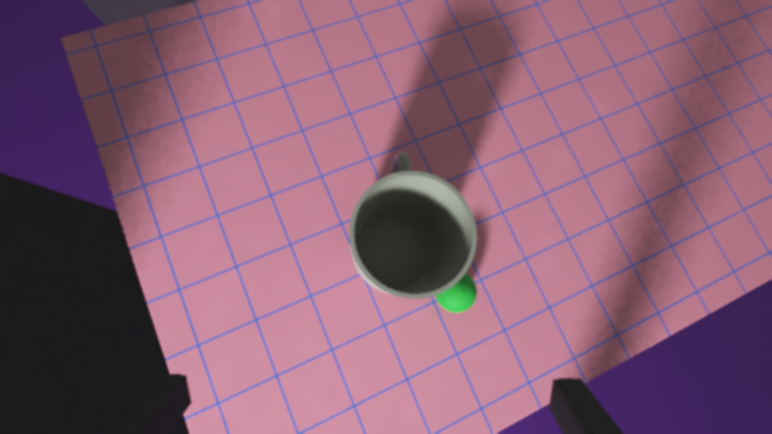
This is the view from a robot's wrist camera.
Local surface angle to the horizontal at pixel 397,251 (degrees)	0
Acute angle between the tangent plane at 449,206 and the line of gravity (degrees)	1
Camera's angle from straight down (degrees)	13
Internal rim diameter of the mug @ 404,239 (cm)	9.0
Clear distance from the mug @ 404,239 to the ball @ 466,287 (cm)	0.9
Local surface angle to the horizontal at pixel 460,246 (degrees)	89
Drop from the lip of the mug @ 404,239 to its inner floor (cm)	12.1
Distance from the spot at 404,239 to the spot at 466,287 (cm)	8.4
